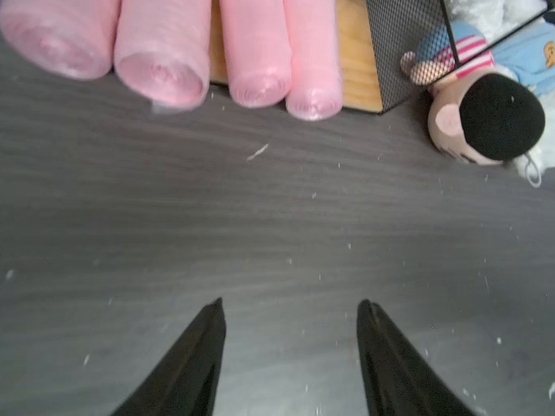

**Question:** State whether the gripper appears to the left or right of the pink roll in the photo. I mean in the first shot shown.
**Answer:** right

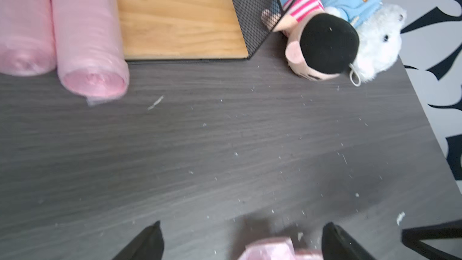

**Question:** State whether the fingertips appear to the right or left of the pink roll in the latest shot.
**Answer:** right

